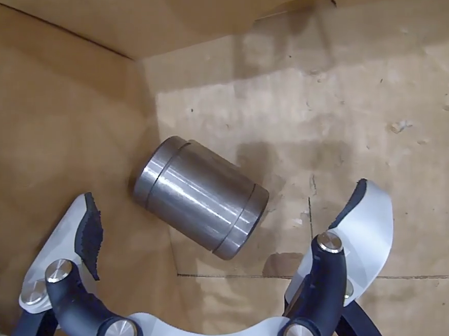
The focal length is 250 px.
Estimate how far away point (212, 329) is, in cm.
21.1
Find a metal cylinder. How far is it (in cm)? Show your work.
Position in the image: (197, 191)
Endpoints: (149, 160), (253, 229)
Span in pixels = √((253 - 149)² + (229 - 160)²) = 125 px
True span ≈ 6.7 cm
Distance = focal length · true span / span in pixels = 250 · 6.7 / 125 = 13.4 cm
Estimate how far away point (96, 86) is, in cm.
14.2
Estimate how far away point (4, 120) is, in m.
0.096
